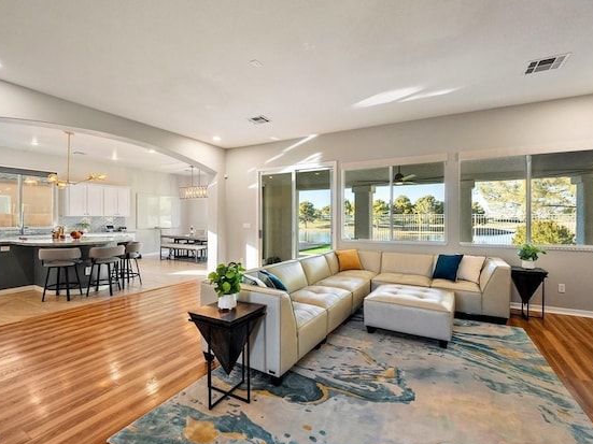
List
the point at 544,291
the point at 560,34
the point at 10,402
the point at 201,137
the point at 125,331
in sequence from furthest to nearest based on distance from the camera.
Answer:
the point at 201,137
the point at 544,291
the point at 125,331
the point at 560,34
the point at 10,402

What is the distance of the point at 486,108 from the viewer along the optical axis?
4660 millimetres

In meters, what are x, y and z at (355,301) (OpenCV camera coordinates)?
(0.77, 1.05, 4.02)

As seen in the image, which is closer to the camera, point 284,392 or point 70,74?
point 284,392

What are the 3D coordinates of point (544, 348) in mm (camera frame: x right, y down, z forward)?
(2569, 1323, 3263)

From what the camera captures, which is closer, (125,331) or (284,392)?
(284,392)

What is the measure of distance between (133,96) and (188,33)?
1.77 meters

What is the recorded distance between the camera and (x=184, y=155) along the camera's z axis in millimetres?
5857

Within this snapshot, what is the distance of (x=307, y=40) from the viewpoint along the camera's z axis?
2766 mm

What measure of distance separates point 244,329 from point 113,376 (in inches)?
51.9

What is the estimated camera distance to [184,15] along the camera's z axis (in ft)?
7.80

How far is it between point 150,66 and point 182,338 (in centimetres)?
304

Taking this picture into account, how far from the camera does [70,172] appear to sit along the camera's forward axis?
8043 millimetres

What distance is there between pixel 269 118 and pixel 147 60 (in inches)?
86.2

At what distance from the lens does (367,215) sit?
5.66 metres

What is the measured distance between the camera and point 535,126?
450cm

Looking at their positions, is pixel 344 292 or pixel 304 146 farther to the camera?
pixel 304 146

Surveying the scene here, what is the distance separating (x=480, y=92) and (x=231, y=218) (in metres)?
5.17

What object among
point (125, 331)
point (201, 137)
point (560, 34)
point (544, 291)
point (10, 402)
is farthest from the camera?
point (201, 137)

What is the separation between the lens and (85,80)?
3397mm

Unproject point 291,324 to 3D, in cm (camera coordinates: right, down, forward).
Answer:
(-5, 87, 254)

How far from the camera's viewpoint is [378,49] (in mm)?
2973

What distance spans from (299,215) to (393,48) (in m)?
3.85
